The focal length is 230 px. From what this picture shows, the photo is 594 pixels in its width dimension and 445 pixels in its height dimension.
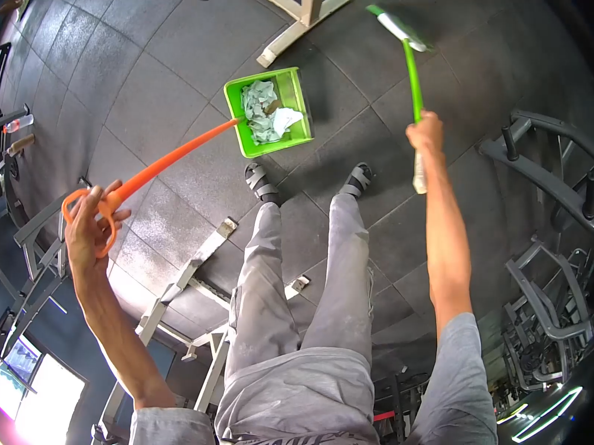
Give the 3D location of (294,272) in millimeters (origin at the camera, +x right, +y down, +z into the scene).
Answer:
(-13, 296, 1356)

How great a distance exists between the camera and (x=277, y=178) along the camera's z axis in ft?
3.442

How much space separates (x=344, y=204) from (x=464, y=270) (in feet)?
2.101

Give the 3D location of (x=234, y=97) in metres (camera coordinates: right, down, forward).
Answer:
(-0.223, -0.467, 0.742)

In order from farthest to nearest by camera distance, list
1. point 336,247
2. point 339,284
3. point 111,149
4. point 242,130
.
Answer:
point 111,149 → point 242,130 → point 336,247 → point 339,284

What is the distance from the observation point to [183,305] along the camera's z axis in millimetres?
1584

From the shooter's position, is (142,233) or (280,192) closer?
(280,192)

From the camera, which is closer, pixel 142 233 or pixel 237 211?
pixel 237 211

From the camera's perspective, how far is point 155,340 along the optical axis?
2015 millimetres

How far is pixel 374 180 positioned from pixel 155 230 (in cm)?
129.3

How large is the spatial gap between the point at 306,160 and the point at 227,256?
72.2cm

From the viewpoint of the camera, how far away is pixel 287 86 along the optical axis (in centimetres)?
78.1

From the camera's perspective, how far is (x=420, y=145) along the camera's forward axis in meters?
0.390

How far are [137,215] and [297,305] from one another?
121.2 cm

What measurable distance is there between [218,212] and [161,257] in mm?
634

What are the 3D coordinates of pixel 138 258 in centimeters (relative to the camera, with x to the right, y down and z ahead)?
(-117.1, 26.6, 140.0)

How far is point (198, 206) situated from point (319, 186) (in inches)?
25.29

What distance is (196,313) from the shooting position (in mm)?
1651

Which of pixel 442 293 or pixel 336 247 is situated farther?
pixel 336 247

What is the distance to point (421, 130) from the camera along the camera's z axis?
0.389 meters

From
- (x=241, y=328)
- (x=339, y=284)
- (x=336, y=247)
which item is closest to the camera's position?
(x=241, y=328)

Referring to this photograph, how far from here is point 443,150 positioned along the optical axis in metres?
0.371

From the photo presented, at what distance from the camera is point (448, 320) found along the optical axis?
250mm
